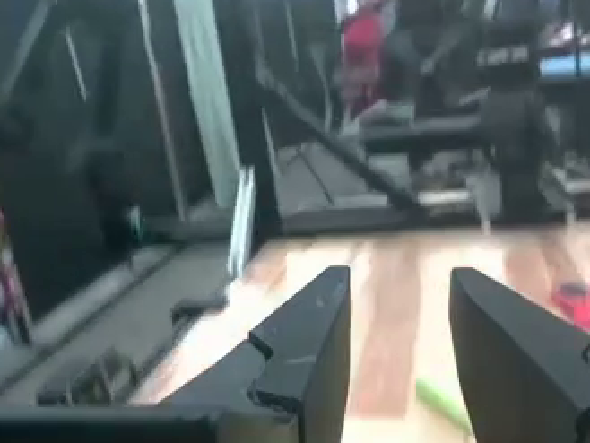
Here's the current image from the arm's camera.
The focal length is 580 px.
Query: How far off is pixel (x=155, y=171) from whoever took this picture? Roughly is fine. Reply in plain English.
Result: Depth: 3.55 m.
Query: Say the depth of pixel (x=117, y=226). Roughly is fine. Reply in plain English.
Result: 0.92 m or so.
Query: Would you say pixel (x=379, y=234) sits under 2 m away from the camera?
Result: yep
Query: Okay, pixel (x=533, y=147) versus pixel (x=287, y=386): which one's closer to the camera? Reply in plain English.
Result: The nearer one is pixel (x=287, y=386).
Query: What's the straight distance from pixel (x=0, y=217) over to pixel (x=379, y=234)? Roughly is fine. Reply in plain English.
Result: The distance is about 2.34 m.
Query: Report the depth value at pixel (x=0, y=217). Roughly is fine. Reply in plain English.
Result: Maybe 2.68 m.
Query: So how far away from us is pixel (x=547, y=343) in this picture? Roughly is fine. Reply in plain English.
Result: The depth is 0.07 m.
